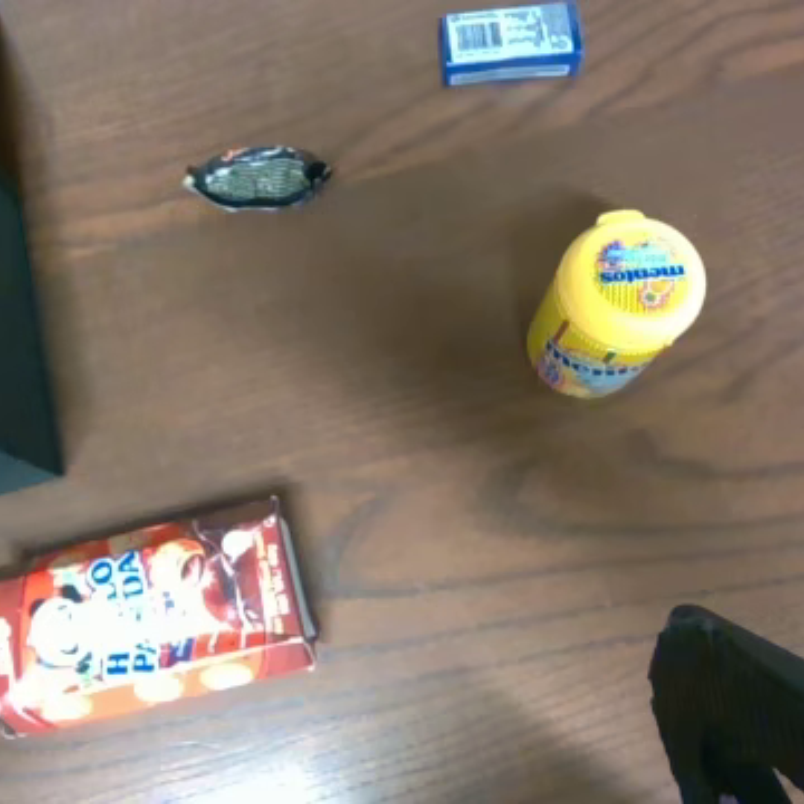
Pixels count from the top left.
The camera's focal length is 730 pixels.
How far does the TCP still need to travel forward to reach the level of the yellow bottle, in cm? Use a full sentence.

Measured along the approach axis, the fingertips are short of the yellow bottle by 20.5 cm.

